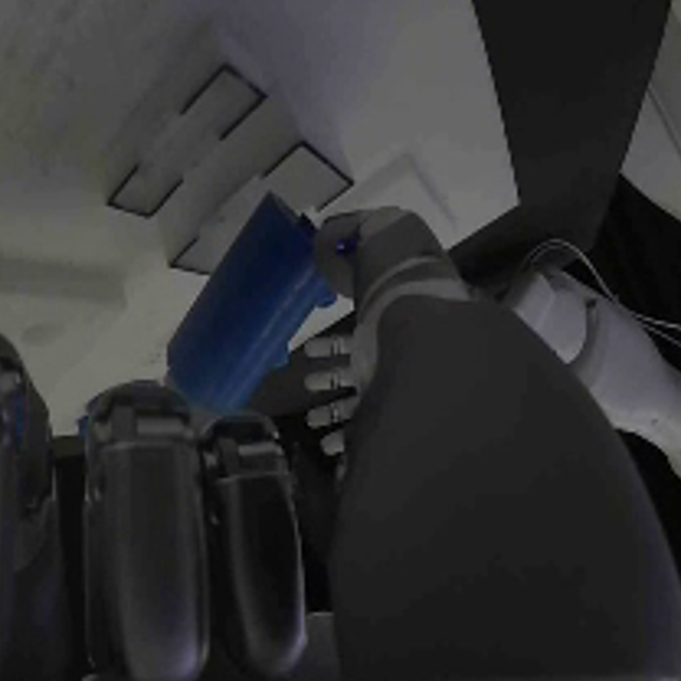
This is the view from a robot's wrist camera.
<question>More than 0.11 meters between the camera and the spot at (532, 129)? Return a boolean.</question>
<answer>True</answer>
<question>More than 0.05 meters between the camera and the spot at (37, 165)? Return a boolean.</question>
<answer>True</answer>
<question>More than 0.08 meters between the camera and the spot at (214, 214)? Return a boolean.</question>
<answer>True</answer>
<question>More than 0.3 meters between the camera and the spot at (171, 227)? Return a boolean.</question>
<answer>False</answer>
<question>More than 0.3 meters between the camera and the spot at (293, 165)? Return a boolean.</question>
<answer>False</answer>
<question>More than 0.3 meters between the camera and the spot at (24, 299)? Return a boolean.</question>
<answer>False</answer>
